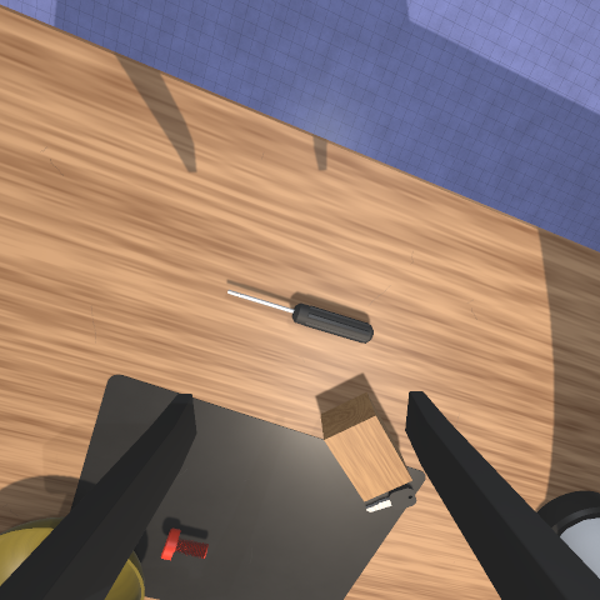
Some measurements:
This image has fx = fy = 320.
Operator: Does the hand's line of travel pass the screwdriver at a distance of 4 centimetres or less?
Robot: Yes.
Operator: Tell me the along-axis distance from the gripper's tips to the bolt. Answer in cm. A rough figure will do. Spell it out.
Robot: Twelve centimetres.
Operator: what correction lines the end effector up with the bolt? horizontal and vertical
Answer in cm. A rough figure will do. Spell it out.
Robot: Eleven centimetres left, twenty-three centimetres down.
